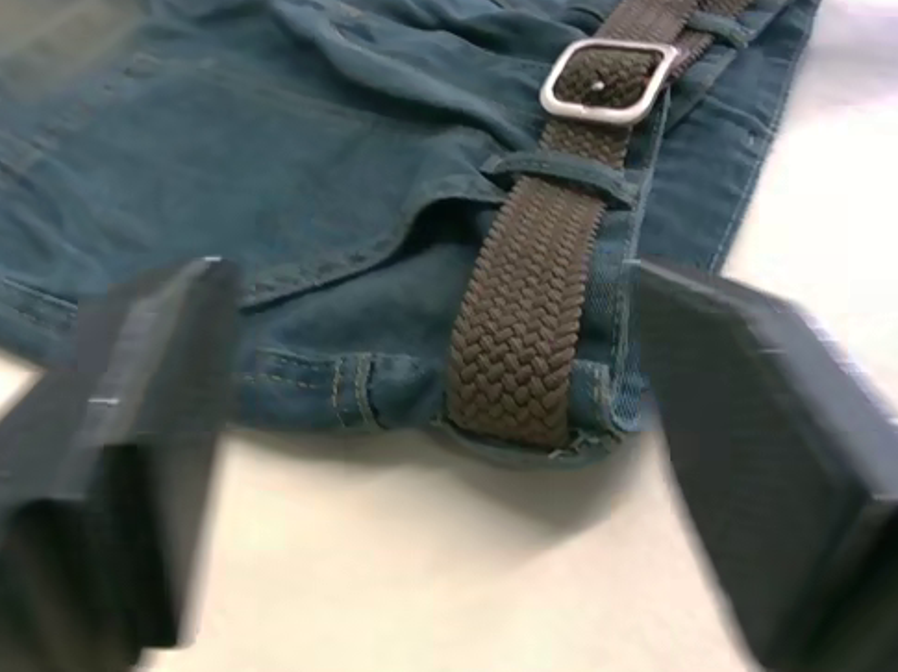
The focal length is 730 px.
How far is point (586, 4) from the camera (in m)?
0.35
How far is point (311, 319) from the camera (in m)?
0.23
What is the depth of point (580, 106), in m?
0.26
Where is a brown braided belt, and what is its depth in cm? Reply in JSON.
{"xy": [515, 334], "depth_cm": 18.7}
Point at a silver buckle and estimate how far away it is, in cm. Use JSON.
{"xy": [630, 115], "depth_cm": 24.9}
